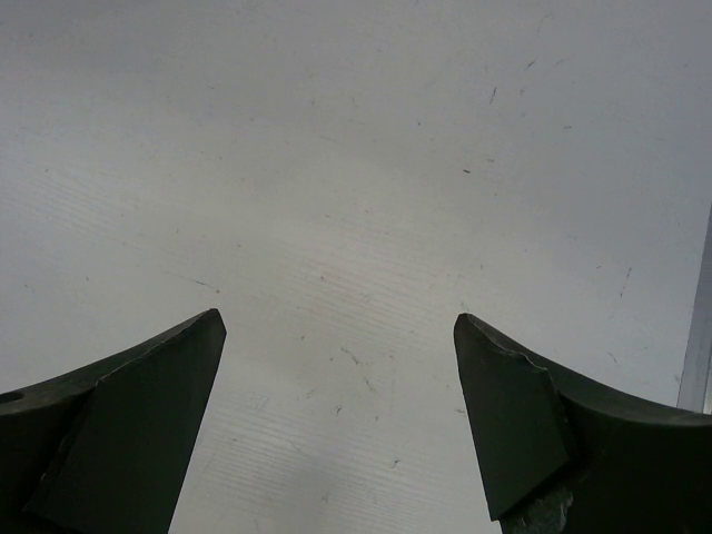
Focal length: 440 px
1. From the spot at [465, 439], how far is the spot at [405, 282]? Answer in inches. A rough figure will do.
about 5 inches
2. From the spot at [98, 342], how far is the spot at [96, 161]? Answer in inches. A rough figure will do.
about 5 inches
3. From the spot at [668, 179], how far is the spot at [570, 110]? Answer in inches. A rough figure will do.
about 4 inches
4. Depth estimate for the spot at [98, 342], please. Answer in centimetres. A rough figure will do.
about 29 centimetres
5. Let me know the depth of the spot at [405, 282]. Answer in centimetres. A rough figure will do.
about 31 centimetres
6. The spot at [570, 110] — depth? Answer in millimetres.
about 341 millimetres
